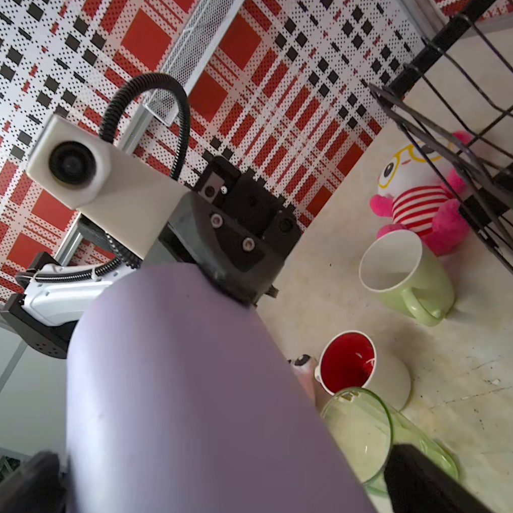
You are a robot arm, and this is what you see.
the pale green ceramic mug at (417, 290) left-right relation to gripper	right
remaining fingertip advance to the pale green ceramic mug at (417, 290) (cm)	29.0
